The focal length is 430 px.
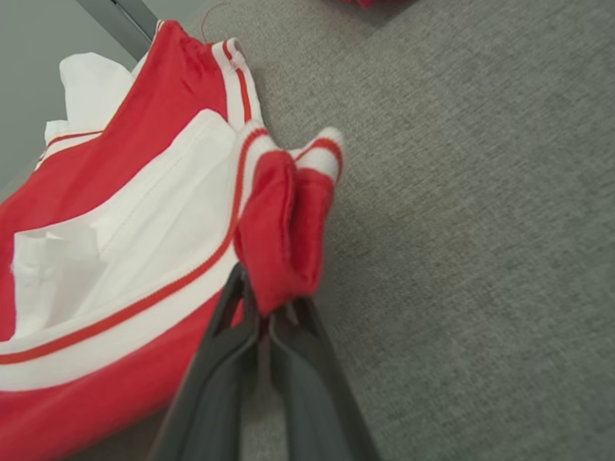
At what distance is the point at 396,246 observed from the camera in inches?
5.28

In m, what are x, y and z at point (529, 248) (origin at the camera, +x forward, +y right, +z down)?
(0.118, 0.056, 0.005)

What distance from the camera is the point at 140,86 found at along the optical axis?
225 millimetres

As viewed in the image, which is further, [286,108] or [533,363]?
[286,108]

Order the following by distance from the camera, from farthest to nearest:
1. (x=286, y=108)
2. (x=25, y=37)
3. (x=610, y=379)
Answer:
(x=25, y=37), (x=286, y=108), (x=610, y=379)

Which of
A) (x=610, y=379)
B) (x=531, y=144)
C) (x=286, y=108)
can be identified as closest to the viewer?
(x=610, y=379)

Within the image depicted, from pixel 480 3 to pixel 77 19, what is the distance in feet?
1.951

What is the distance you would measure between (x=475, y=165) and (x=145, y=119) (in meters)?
0.166

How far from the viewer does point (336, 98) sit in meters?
0.177

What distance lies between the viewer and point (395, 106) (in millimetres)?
160

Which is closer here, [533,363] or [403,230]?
[533,363]

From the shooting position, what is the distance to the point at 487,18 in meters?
0.160

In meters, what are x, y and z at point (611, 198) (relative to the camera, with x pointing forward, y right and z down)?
(0.116, 0.075, -0.008)

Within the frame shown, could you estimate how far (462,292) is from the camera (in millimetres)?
120

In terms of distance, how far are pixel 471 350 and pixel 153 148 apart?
0.551 feet

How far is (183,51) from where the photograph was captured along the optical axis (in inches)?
9.03

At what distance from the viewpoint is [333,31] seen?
0.663ft

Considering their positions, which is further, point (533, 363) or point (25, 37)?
point (25, 37)

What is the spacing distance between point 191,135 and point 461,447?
160mm

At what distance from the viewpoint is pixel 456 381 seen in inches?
4.41

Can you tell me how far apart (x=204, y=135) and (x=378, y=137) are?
3.18 inches

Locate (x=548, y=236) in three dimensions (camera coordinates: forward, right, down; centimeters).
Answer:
(11.8, 6.1, 0.2)

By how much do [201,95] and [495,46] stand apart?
0.424 feet
